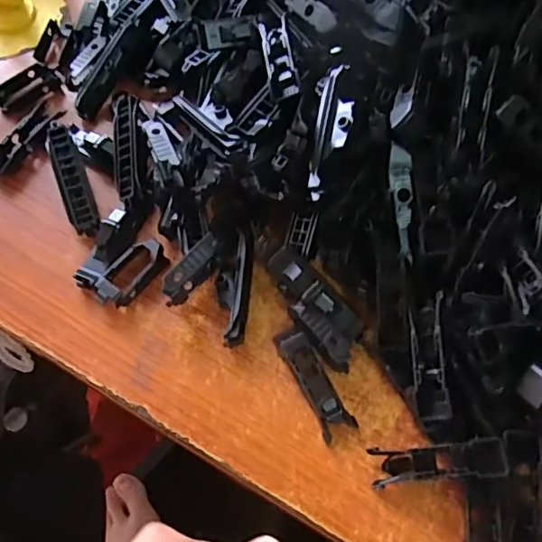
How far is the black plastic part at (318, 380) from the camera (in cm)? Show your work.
Edge pixels: (277, 334), (331, 439)
Actual size: about 6.7 cm
Apparent size = sqrt((331 - 277)^2 + (439 - 334)^2) = 118 px
Focal length: about 550 px
Depth = focal length * actual size / apparent size = 550 * 6.7 / 118 = 31.2 cm
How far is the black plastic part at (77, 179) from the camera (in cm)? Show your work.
Edge pixels: (53, 122), (90, 237)
Actual size: about 8.1 cm
Apparent size = sqrt((90 - 53)^2 + (237 - 122)^2) = 121 px
Depth = focal length * actual size / apparent size = 550 * 8.1 / 121 = 36.8 cm
